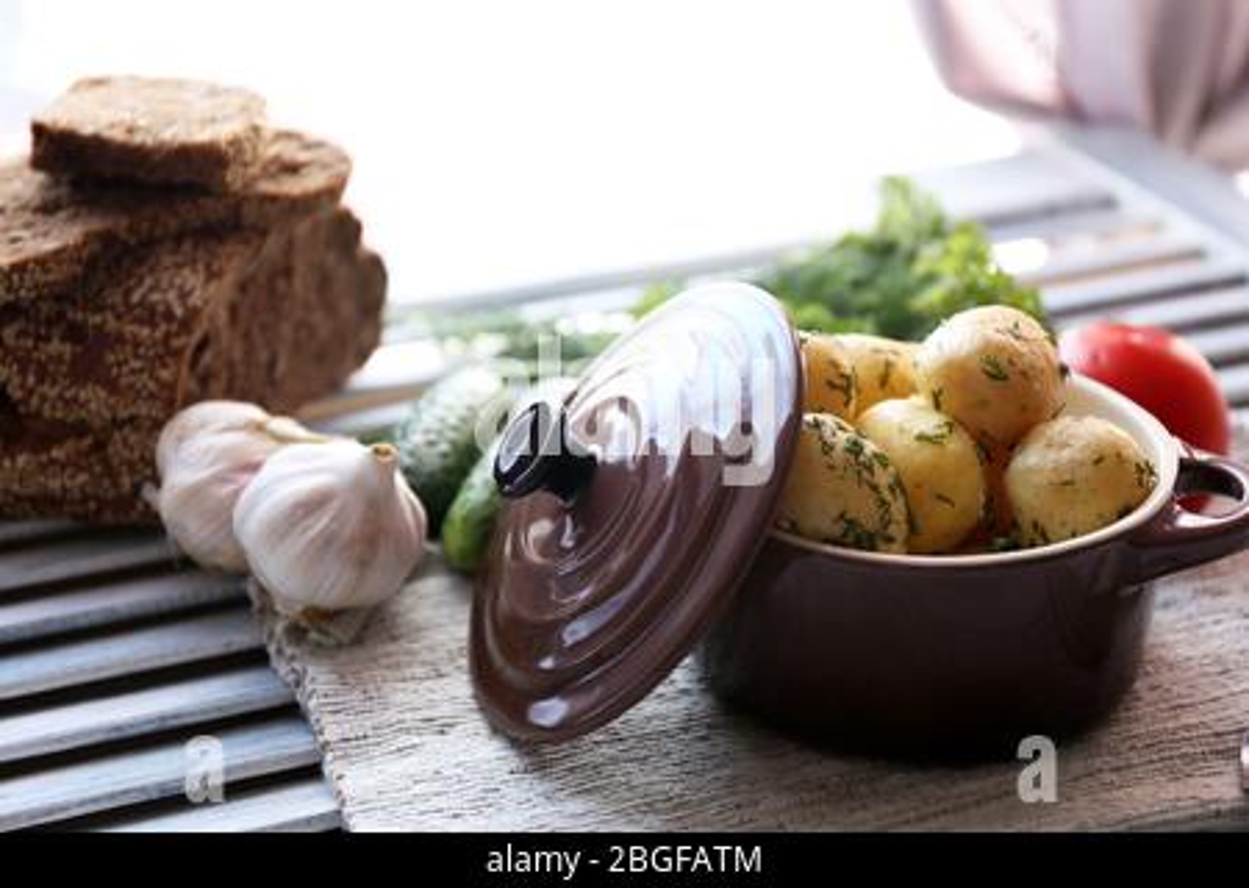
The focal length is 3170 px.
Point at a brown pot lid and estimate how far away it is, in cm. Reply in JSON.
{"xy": [636, 511], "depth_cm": 90.9}
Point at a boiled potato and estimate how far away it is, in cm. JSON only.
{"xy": [992, 373], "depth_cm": 93.2}
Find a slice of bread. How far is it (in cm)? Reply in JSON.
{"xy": [151, 131], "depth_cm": 106.3}
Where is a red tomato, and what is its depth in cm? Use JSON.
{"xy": [1156, 378], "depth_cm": 107.2}
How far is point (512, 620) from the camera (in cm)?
94.6
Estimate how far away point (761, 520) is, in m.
0.882
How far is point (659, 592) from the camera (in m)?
0.893
